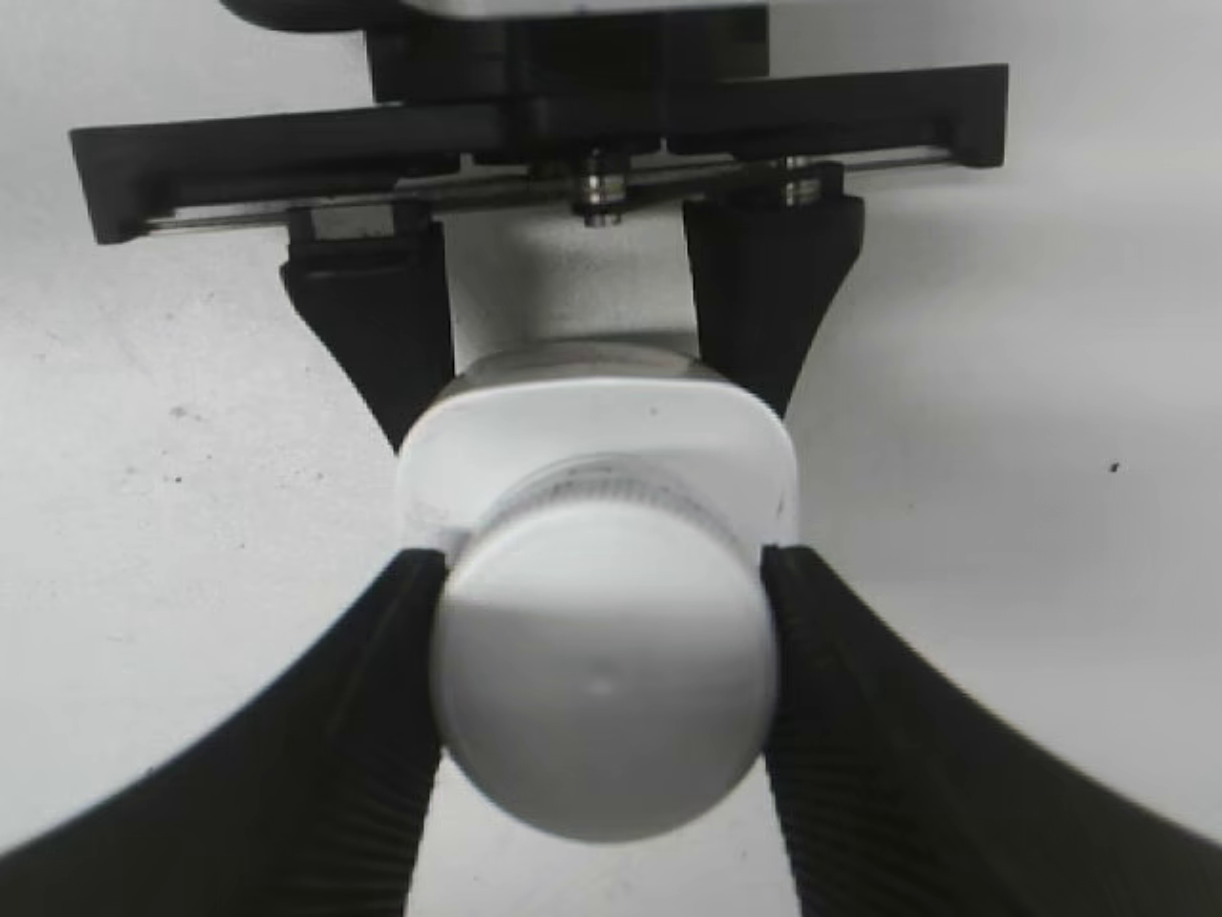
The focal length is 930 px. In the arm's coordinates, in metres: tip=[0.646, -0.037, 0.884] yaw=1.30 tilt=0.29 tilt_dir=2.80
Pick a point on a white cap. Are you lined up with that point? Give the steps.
White cap: pixel (602, 686)
Where the gripper would land: (606, 619)
Offset right in the picture: about -0.001 m
Offset up in the picture: about 0.002 m
Picture right, in the arm's axes = (cos(yaw), sin(yaw)) = (cos(1.30), sin(1.30)) = (0.267, 0.964)
Picture up, in the arm's axes = (-sin(yaw), cos(yaw)) = (-0.964, 0.267)
Move = offset right * picture right + offset up * picture up = -0.001 * (0.267, 0.964) + 0.002 * (-0.964, 0.267) = (-0.002, 0.000) m
Target = tip + move = (0.646, -0.037) + (-0.002, 0.000) = (0.644, -0.037) m
Length of the move = sqrt((-0.002)^2 + 0.000^2) = 0.002 m
Lined up (within 0.02 m)? 0.002 < 0.02, so yes
